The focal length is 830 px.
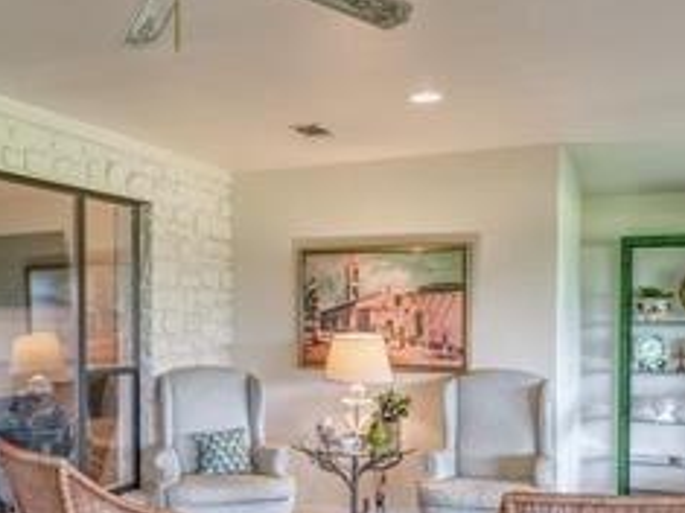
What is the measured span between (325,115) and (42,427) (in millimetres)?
2309

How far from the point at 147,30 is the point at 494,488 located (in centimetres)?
320

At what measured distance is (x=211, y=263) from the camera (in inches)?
228

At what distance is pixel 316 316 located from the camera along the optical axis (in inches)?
225

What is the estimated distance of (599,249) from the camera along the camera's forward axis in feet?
21.5

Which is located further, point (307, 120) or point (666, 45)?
point (307, 120)

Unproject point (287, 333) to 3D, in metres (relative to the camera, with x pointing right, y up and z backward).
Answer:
(-0.41, -0.56, -5.80)

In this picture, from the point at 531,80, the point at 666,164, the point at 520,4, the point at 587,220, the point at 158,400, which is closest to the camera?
the point at 520,4

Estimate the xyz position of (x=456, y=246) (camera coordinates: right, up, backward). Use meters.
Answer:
(0.70, 0.05, -5.41)

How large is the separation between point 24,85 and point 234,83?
3.24 ft

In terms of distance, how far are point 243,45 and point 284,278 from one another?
2.73 meters

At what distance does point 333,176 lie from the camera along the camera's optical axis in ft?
18.9

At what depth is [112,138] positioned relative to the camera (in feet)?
15.8

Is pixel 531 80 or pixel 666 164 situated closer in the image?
pixel 531 80

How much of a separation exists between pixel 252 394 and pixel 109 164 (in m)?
1.65

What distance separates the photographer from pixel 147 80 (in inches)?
147

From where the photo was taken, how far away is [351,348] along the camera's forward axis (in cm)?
497

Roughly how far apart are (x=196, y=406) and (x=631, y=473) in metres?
3.38

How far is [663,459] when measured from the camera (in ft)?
20.4

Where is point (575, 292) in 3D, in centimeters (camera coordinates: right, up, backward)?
(163, -28, -613)

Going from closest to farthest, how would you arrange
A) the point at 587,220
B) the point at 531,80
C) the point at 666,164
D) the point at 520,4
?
the point at 520,4, the point at 531,80, the point at 666,164, the point at 587,220

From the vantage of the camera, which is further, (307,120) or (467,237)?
(467,237)

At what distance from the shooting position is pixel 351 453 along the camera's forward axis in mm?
4925
